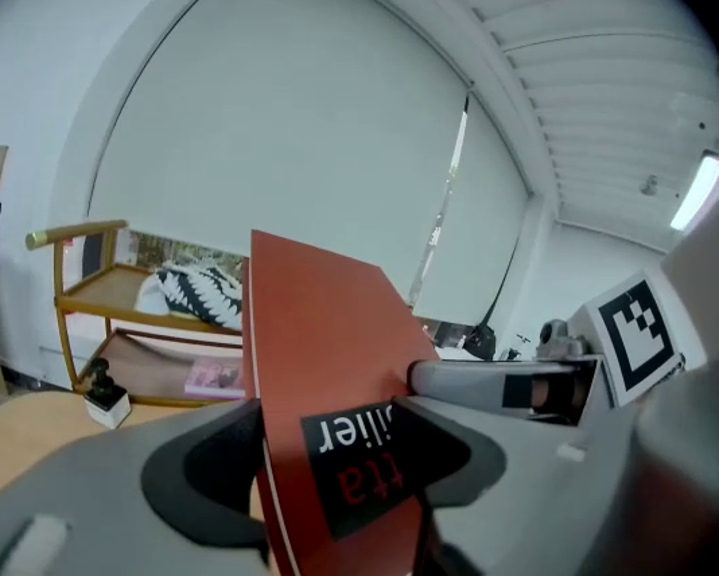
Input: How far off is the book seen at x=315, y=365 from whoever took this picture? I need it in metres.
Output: The camera is 0.094 metres from the book seen at x=315, y=365.
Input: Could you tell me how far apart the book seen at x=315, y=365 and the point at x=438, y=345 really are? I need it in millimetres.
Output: 2112 millimetres or so.
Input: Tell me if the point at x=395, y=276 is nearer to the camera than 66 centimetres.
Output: No
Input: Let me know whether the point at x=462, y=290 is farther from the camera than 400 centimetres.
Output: No
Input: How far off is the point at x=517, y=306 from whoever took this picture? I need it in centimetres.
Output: The camera is 232.6 centimetres from the point at x=517, y=306.
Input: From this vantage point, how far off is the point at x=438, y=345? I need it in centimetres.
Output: It's about 196.7 centimetres away.
